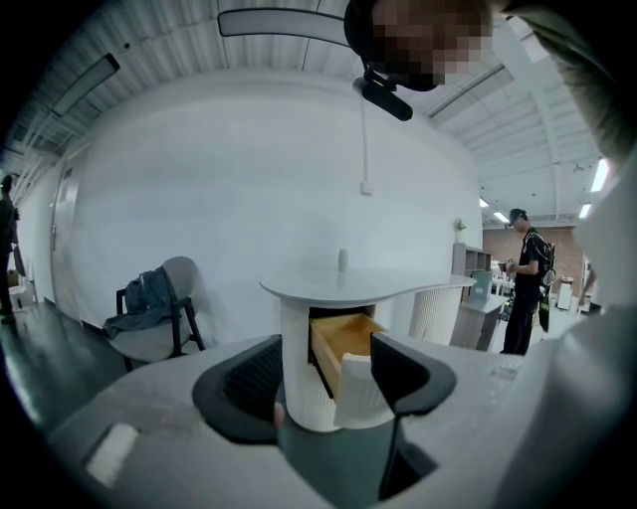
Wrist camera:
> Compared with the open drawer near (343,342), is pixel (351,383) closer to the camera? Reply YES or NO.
YES
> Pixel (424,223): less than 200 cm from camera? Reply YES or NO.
YES
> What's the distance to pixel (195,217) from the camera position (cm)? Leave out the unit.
74.6
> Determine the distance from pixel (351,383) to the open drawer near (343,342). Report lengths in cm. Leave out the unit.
29.6
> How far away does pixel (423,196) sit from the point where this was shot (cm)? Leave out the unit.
114.8
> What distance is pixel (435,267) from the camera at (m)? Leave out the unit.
1.225
